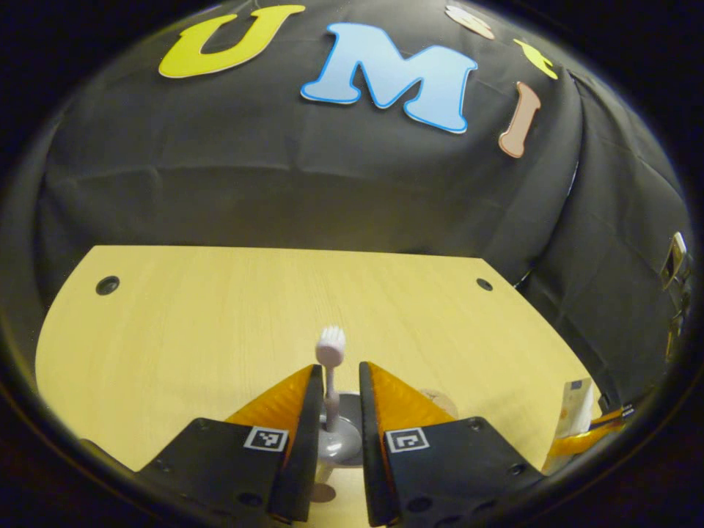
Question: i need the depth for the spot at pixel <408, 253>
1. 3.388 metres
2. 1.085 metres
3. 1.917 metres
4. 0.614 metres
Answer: 4

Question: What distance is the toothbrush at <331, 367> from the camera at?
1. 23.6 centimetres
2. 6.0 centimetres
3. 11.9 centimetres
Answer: 3

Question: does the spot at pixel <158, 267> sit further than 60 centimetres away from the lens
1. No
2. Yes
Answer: 1

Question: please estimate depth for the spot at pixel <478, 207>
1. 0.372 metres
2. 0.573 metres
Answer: 2

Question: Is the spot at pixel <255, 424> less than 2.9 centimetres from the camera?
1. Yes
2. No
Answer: 2

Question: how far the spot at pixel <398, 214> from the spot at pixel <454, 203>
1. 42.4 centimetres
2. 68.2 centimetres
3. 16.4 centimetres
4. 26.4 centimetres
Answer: 3

